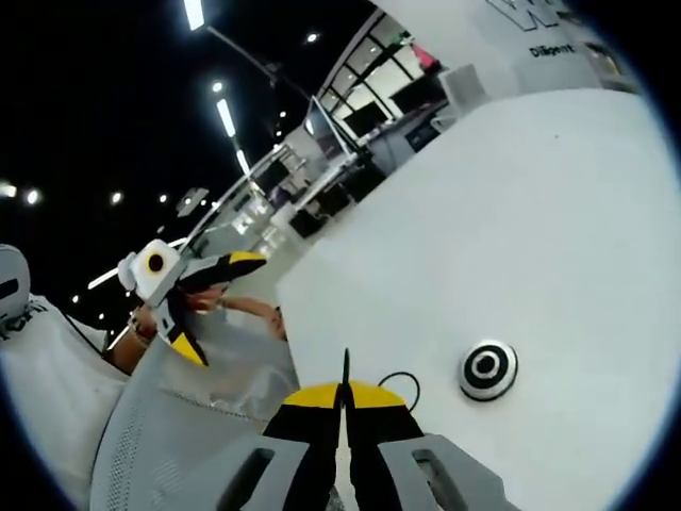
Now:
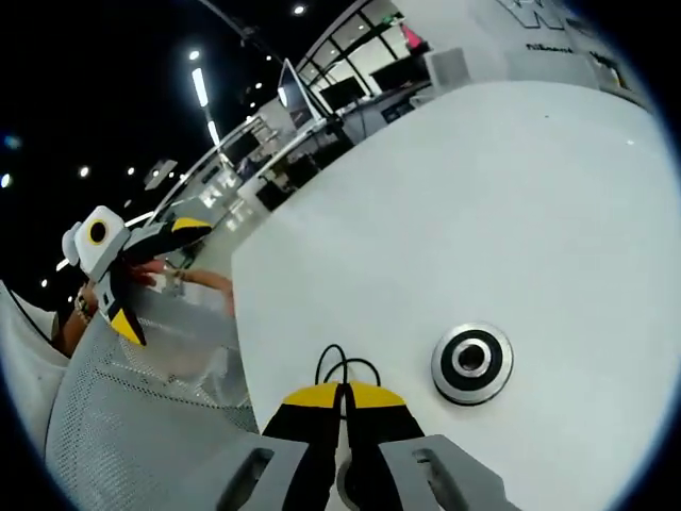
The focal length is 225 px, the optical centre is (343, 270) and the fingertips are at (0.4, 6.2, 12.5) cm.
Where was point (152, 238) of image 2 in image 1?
[209, 270]
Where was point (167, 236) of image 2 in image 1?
[224, 268]
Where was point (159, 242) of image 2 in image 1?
[215, 273]
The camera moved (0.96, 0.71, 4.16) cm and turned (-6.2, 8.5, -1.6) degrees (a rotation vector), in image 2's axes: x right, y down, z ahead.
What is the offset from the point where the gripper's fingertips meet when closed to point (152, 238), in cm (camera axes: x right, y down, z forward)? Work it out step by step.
Match in image 1: (209, 270)
Lens distortion: too large to triangulate
Depth: about 18.0 cm
Right of the camera: about -21.0 cm
Down from the camera: about -3.4 cm
Offset = (right, down, depth) - fingertips = (-21.0, -3.4, 18.0) - (0.4, 6.2, 12.5) = (-21.4, -9.6, 5.5) cm
Between the fingers? no
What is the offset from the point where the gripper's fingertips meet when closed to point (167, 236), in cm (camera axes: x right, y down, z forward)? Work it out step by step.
Match in image 1: (224, 268)
Lens distortion: too large to triangulate
Depth: about 18.4 cm
Right of the camera: about -18.7 cm
Down from the camera: about -3.5 cm
Offset = (right, down, depth) - fingertips = (-18.7, -3.5, 18.4) - (0.4, 6.2, 12.5) = (-19.1, -9.7, 5.9) cm
Between the fingers? no
